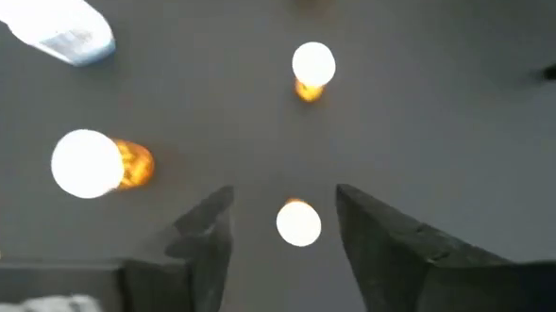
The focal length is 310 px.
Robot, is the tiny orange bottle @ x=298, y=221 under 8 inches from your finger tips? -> Yes
